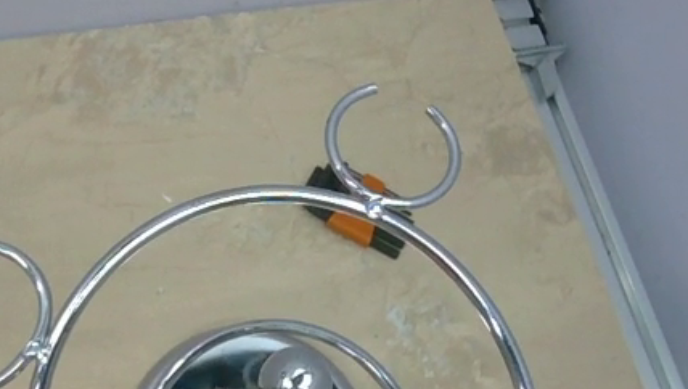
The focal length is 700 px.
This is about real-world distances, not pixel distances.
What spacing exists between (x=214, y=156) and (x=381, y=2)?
0.630ft

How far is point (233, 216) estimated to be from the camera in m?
0.467

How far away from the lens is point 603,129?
579mm

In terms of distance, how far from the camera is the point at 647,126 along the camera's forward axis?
54.1cm

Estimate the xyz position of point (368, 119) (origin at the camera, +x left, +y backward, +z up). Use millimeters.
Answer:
(-17, -521, 53)

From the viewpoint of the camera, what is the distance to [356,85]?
20.92 inches

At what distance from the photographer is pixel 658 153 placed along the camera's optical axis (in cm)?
53.4

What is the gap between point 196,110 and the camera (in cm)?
49.6

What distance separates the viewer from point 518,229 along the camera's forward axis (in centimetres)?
50.8

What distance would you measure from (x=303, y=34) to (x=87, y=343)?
0.278 meters

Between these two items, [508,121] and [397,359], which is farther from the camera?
[508,121]

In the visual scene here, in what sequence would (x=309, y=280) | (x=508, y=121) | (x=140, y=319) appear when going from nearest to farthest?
(x=140, y=319)
(x=309, y=280)
(x=508, y=121)

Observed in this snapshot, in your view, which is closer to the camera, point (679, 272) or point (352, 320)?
point (352, 320)

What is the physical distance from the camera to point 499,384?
456 millimetres

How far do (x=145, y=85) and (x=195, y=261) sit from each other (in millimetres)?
137

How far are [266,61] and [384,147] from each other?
109mm

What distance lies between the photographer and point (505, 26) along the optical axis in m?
0.611

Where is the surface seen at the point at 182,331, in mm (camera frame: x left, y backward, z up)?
(102, -427, -86)

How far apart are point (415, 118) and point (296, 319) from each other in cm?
18.0

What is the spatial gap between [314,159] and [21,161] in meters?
0.199

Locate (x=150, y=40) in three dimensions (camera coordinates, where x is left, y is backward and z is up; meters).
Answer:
(0.143, -0.512, 0.112)

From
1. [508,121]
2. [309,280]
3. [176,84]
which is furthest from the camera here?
[508,121]

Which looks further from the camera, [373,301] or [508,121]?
[508,121]
